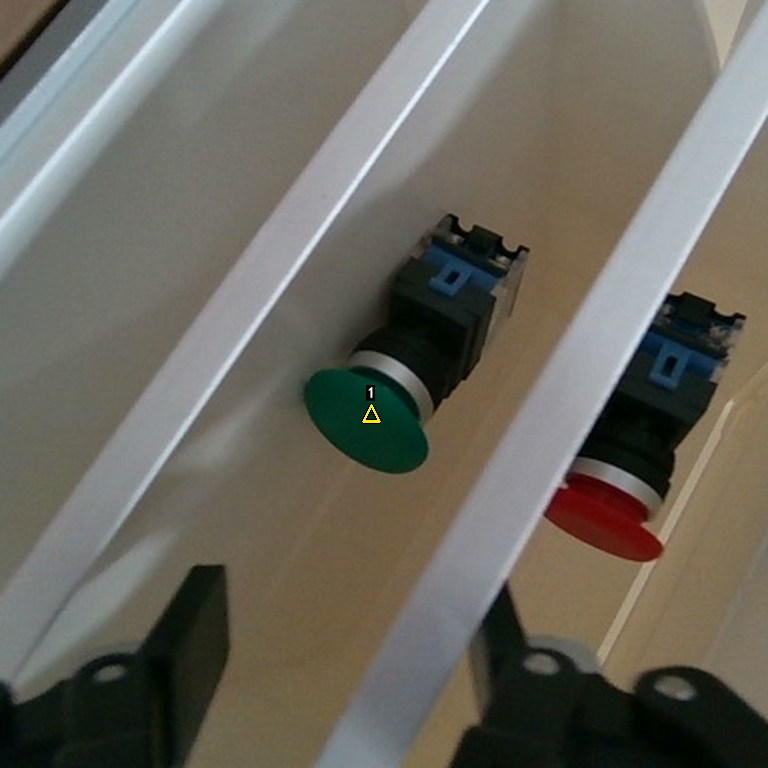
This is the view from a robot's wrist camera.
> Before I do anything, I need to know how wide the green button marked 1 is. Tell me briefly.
Something like 38 mm.
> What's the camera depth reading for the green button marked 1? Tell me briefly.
Around 195 mm.
